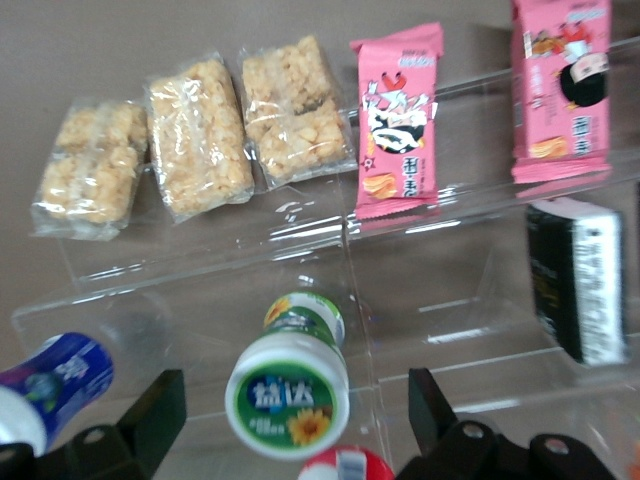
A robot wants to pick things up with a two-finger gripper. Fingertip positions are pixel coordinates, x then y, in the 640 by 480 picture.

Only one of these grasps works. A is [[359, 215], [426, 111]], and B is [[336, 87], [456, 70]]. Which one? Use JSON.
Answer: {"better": "B", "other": "too_narrow"}

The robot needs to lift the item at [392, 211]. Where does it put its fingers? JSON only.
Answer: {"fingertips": [[342, 135], [442, 129]]}

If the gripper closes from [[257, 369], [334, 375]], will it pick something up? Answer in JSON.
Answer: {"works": false, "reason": "too_narrow"}

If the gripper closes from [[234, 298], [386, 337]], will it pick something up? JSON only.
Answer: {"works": false, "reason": "slips"}

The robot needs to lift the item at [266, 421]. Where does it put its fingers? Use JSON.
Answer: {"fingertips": [[222, 351], [369, 391]]}

